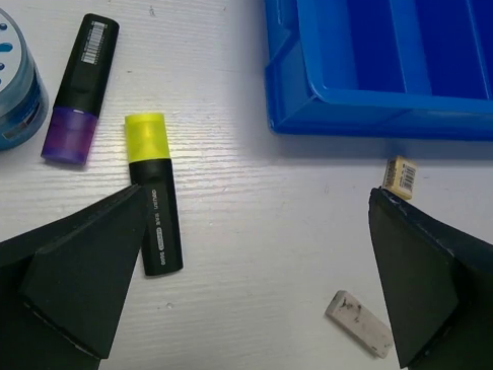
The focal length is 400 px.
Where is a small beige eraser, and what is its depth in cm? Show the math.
Position in the image: (346, 311)
Edge pixels: (332, 300), (390, 348)
Size in pixels = √((390 - 332)² + (348 - 300)²) = 75 px
Real size ≈ 5.9 cm
Depth = focal length · real size / size in pixels = 400 · 5.9 / 75 = 31.5 cm
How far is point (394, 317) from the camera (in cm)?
11.8
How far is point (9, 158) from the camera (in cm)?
24.2
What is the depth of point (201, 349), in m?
0.256
